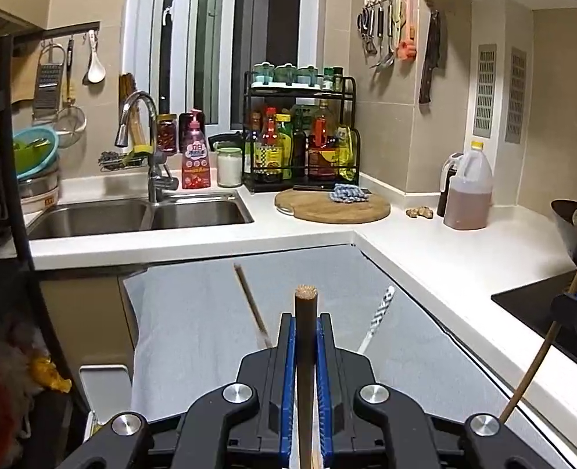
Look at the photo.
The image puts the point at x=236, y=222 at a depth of 1.046 m.
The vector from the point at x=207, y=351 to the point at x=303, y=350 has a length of 0.450 m.
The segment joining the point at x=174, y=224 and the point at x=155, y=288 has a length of 0.393 m.
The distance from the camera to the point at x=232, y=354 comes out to 0.518 m.
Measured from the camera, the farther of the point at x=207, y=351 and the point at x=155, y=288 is the point at x=155, y=288.
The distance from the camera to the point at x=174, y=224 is 1.051 m.
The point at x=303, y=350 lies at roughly 0.115 m from the camera.
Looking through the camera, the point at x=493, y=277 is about 0.649 m away.
